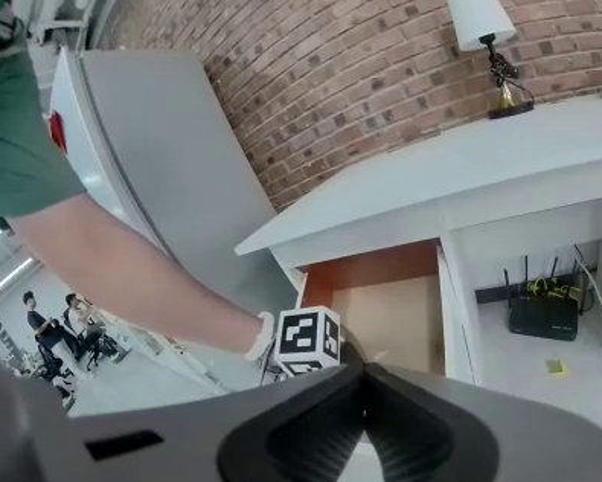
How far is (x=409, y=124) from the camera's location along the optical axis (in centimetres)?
66.5

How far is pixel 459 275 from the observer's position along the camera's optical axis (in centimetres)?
29.3

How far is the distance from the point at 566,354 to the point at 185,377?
206.4cm

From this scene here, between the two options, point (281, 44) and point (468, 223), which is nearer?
point (468, 223)

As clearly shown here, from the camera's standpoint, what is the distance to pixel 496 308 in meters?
0.706

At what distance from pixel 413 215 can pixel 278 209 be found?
915mm

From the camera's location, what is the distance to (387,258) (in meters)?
0.404

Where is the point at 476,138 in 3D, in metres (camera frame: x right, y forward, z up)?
(0.314, 0.327, 0.201)

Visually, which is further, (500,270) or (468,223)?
(500,270)

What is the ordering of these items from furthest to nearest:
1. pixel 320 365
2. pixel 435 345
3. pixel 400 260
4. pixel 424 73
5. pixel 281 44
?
pixel 281 44, pixel 424 73, pixel 400 260, pixel 435 345, pixel 320 365

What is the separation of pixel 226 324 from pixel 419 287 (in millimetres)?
338

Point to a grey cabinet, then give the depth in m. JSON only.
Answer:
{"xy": [163, 157], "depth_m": 0.710}

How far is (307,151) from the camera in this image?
36.06 inches

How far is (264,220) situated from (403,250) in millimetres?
714

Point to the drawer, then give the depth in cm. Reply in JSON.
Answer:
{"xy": [392, 302], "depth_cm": 41.9}

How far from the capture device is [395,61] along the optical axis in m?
0.588

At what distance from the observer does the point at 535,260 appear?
1.875 ft

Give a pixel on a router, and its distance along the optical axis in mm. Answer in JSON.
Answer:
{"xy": [541, 310], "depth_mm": 529}

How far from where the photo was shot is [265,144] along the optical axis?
995 millimetres

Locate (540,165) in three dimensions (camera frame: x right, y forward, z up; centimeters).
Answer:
(20.7, 12.9, 7.3)

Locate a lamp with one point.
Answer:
[483, 20]
